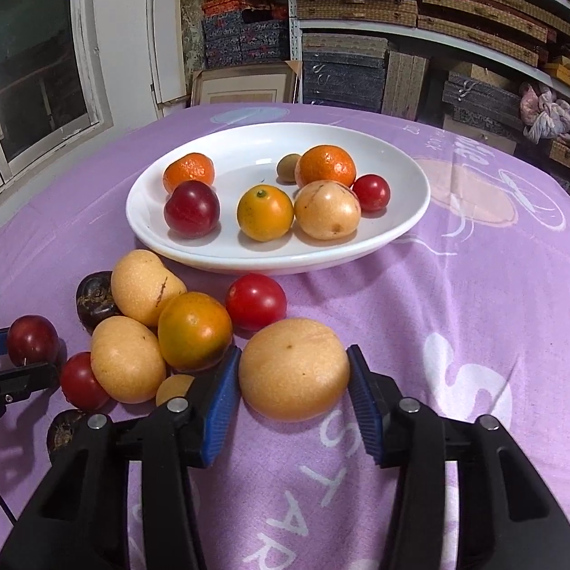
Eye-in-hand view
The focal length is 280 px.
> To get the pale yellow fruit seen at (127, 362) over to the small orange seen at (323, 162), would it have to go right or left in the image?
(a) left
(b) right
(b) right
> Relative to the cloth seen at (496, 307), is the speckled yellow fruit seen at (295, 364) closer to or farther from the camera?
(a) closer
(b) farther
(a) closer
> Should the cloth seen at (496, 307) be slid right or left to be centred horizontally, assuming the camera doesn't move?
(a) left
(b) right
(a) left
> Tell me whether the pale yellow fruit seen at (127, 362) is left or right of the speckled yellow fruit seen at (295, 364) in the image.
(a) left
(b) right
(a) left
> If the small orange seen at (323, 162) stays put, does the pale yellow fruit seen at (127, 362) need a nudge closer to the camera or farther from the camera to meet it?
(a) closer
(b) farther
(b) farther
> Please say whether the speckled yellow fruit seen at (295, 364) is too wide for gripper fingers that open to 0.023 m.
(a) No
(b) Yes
(b) Yes
